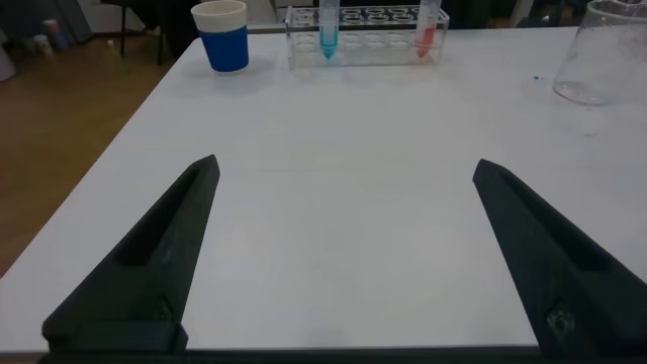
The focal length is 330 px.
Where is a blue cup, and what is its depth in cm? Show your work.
Location: (229, 49)
Edge pixels: (201, 37), (247, 35)
Size in pixels = √((247 - 201)² + (37 - 35)²) = 46 px
Actual size ≈ 6.3 cm
Depth = focal length × actual size / size in pixels = 330 × 6.3 / 46 = 45.2 cm
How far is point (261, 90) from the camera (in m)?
0.463
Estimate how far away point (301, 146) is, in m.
0.368
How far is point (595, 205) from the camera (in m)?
0.292
